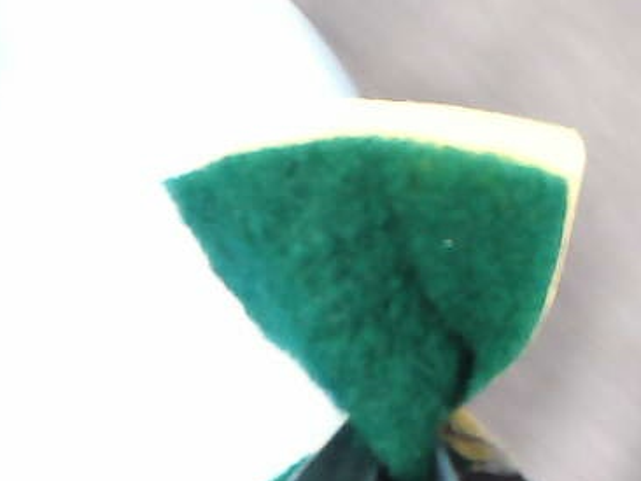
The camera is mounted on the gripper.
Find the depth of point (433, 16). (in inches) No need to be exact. Approximately 17 inches
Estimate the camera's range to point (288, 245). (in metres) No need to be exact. Approximately 0.10 metres
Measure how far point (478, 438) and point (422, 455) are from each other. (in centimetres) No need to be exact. Approximately 1 centimetre
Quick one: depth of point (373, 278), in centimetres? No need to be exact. Approximately 10 centimetres
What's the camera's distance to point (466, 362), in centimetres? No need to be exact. Approximately 11 centimetres
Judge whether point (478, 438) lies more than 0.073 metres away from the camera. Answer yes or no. Yes
